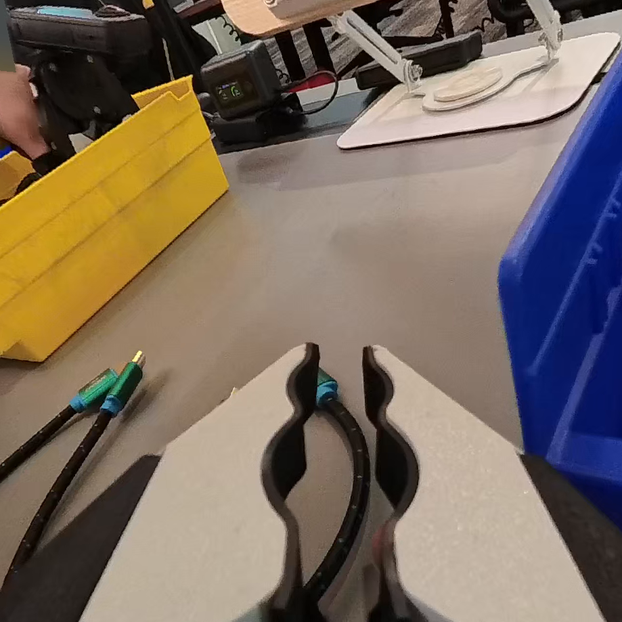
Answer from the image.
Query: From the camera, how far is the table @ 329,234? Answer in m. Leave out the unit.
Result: 0.420
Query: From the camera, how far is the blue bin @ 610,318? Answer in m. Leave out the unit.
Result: 0.168
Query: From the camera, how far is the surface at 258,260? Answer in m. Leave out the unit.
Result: 0.433
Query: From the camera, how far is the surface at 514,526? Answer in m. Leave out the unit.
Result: 0.074
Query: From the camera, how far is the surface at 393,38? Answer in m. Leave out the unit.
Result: 3.266
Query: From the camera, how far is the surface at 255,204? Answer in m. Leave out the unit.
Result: 0.533
